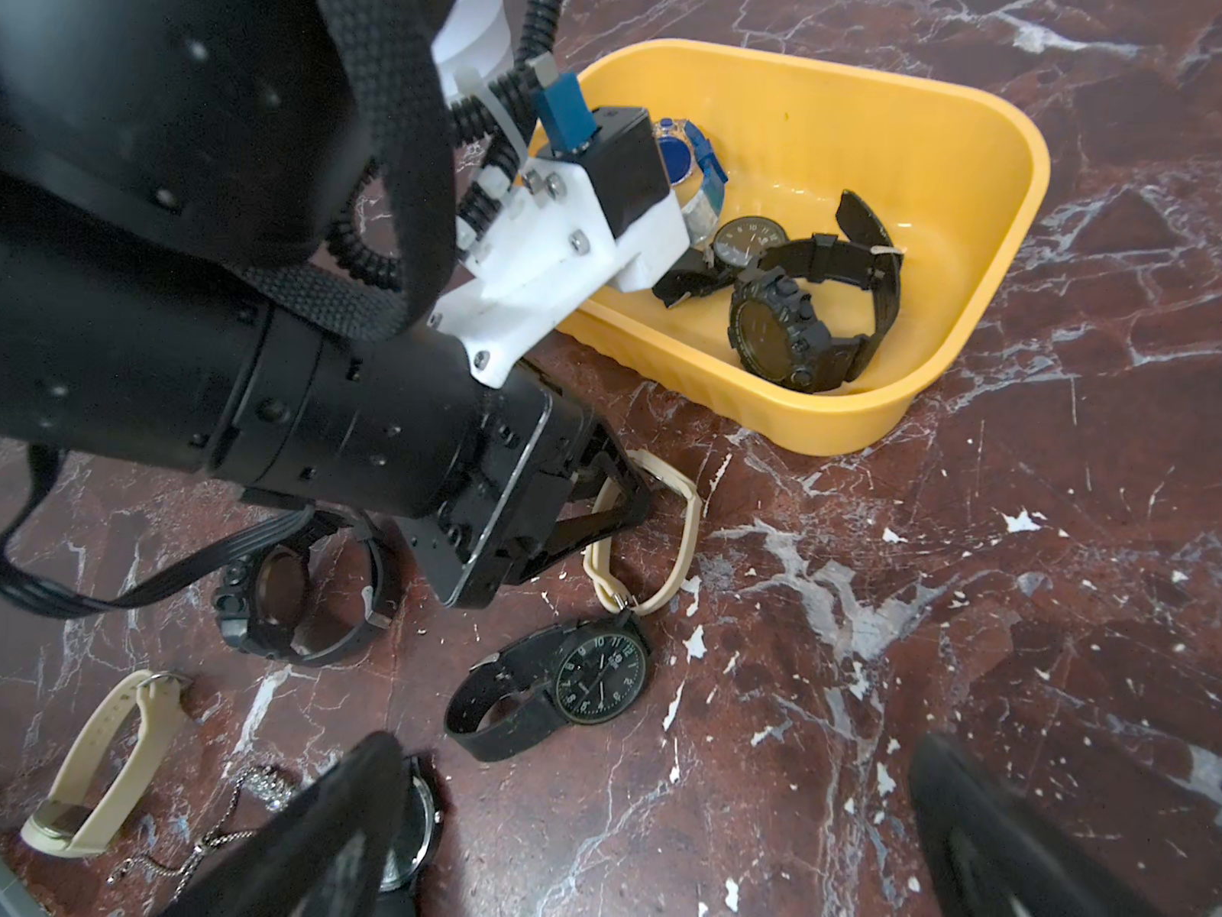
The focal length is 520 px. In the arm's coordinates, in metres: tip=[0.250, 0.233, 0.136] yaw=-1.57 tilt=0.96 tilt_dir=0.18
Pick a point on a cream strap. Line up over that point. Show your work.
Cream strap: at (55, 832)
Where the gripper would land: (734, 750)
Offset right in the picture ≈ -0.297 m
Offset up in the picture ≈ -0.034 m
Picture right, in the arm's axes = (cos(yaw), sin(yaw)) = (cos(-1.57), sin(-1.57)) = (0.001, -1.000)
Picture up, in the arm's axes = (-sin(yaw), cos(yaw)) = (1.000, 0.001)
Move = offset right × picture right + offset up × picture up = -0.297 × (0.001, -1.000) + (-0.034) × (1.000, 0.001) = (-0.034, 0.297) m
New position = tip + move = (0.250, 0.233) + (-0.034, 0.297) = (0.216, 0.530) m
Length of the move = √((-0.034)² + 0.297²) = 0.299 m
Lined up already (within 0.02 m)? 0.299 ≥ 0.02, so no
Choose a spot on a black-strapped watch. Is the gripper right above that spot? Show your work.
Black-strapped watch: at (574, 670)
Where the gripper would land: (734, 750)
Offset right in the picture ≈ -0.058 m
Offset up in the picture ≈ 0.025 m
Picture right, in the arm's axes = (cos(yaw), sin(yaw)) = (cos(-1.57), sin(-1.57)) = (0.001, -1.000)
Picture up, in the arm's axes = (-sin(yaw), cos(yaw)) = (1.000, 0.001)
Move = offset right × picture right + offset up × picture up = -0.058 × (0.001, -1.000) + 0.025 × (1.000, 0.001) = (0.025, 0.058) m
New position = tip + move = (0.250, 0.233) + (0.025, 0.058) = (0.275, 0.291) m
Length of the move = √(0.025² + 0.058²) = 0.063 m
Lined up (within 0.02 m)? 0.063 ≥ 0.02, so no
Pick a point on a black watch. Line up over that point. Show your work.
Black watch: at (783, 341)
Where the gripper would land: (734, 750)
Offset right in the picture ≈ 0.036 m
Offset up in the picture ≈ 0.146 m
Picture right, in the arm's axes = (cos(yaw), sin(yaw)) = (cos(-1.57), sin(-1.57)) = (0.001, -1.000)
Picture up, in the arm's axes = (-sin(yaw), cos(yaw)) = (1.000, 0.001)
Move = offset right × picture right + offset up × picture up = 0.036 × (0.001, -1.000) + 0.146 × (1.000, 0.001) = (0.146, -0.036) m
New position = tip + move = (0.250, 0.233) + (0.146, -0.036) = (0.396, 0.197) m
Length of the move = √(0.146² + (-0.036)²) = 0.150 m
Lined up already (within 0.02 m)? 0.150 ≥ 0.02, so no
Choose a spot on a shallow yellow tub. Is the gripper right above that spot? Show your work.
Shallow yellow tub: at (814, 128)
Where the gripper would land: (734, 750)
Offset right in the picture ≈ 0.065 m
Offset up in the picture ≈ 0.272 m
Picture right, in the arm's axes = (cos(yaw), sin(yaw)) = (cos(-1.57), sin(-1.57)) = (0.001, -1.000)
Picture up, in the arm's axes = (-sin(yaw), cos(yaw)) = (1.000, 0.001)
Move = offset right × picture right + offset up × picture up = 0.065 × (0.001, -1.000) + 0.272 × (1.000, 0.001) = (0.272, -0.065) m
New position = tip + move = (0.250, 0.233) + (0.272, -0.065) = (0.522, 0.168) m
Length of the move = √(0.272² + (-0.065)²) = 0.280 m
Lined up (within 0.02 m)? 0.280 ≥ 0.02, so no
